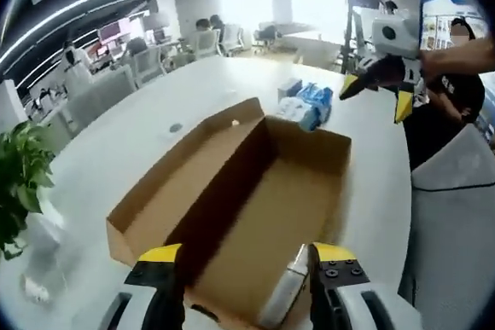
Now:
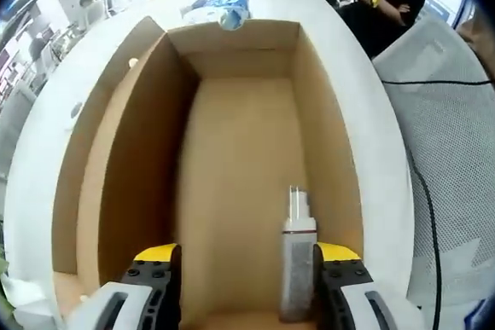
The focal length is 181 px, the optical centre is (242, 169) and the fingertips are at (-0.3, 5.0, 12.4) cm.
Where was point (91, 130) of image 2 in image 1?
[183, 154]
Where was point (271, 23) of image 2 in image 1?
[333, 135]
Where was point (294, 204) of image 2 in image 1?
[300, 255]
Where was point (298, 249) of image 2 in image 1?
[290, 281]
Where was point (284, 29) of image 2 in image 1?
[340, 141]
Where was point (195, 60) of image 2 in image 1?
[278, 142]
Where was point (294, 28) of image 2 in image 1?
[347, 142]
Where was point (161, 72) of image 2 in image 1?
[253, 145]
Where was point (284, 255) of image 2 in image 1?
[280, 282]
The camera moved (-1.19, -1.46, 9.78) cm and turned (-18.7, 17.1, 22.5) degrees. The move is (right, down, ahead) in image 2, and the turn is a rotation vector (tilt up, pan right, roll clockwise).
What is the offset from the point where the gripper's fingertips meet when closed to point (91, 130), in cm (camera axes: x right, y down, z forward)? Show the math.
Match in image 1: (183, 154)
Lens distortion: too large to triangulate
Estimated depth ≈ 19.1 cm
Right of the camera ≈ -22.0 cm
Down from the camera ≈ -5.7 cm
Offset = (right, down, depth) - fingertips = (-22.0, -5.7, 19.1) - (-0.3, 5.0, 12.4) = (-21.7, -10.7, 6.7) cm
Would closing now pinch that exact spot? no
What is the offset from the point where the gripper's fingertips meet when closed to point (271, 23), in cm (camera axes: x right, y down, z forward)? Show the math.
Match in image 1: (333, 135)
Lens distortion: too large to triangulate
Estimated depth ≈ 14.5 cm
Right of the camera ≈ 3.2 cm
Down from the camera ≈ -15.7 cm
Offset = (right, down, depth) - fingertips = (3.2, -15.7, 14.5) - (-0.3, 5.0, 12.4) = (3.5, -20.7, 2.1) cm
Would closing now pinch that exact spot? no
